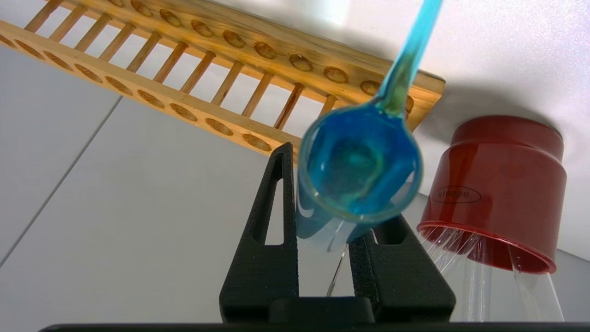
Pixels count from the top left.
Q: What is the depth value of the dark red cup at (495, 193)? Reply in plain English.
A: The camera sees the dark red cup at (495, 193) at a depth of 18.4 centimeters.
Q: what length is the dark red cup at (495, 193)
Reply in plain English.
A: Tip to tip, the dark red cup at (495, 193) measures about 11.5 centimeters.
